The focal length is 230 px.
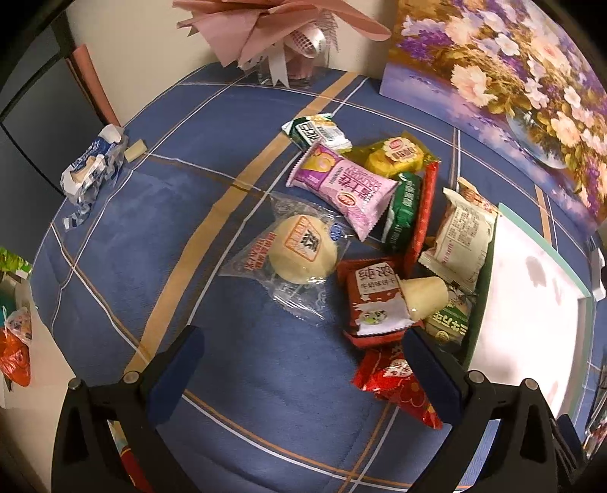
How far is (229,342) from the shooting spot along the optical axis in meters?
0.198

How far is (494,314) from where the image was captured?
204 mm

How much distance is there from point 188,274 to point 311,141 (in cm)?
21.0

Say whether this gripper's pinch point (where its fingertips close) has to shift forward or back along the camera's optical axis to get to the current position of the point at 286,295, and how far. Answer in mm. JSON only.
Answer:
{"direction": "forward", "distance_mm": 51}

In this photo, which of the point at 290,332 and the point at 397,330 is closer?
the point at 397,330

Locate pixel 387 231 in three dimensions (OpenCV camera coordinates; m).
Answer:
(0.081, -0.027, 0.211)

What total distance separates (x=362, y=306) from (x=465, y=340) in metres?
0.117

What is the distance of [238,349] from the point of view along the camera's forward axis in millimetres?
196

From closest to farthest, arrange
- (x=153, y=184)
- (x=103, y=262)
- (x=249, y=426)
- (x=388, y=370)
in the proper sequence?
(x=388, y=370) < (x=249, y=426) < (x=103, y=262) < (x=153, y=184)

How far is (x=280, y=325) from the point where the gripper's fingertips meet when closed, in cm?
8.1

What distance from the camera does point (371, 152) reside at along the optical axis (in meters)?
0.245

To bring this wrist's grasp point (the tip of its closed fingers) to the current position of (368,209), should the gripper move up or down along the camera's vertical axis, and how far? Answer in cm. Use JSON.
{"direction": "up", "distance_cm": 8.3}

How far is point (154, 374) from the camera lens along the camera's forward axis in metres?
0.062

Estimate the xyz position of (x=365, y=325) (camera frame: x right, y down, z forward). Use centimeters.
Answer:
(4.6, 4.7, 16.0)

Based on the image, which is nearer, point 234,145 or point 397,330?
point 397,330

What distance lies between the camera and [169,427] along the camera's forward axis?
16.1 centimetres

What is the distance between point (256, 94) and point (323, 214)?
1.122 feet

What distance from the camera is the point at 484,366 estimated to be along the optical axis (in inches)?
7.22

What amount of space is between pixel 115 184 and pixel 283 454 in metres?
0.448

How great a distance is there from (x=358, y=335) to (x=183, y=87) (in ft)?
2.153

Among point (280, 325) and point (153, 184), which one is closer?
point (280, 325)

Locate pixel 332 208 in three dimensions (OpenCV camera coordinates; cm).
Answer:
(3.1, -5.2, 23.3)

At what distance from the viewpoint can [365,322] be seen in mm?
162

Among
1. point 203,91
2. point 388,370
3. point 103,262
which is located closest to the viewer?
point 388,370

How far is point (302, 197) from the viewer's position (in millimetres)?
249

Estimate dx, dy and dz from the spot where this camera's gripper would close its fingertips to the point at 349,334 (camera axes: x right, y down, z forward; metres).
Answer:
(0.036, 0.021, 0.037)

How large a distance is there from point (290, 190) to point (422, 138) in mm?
262
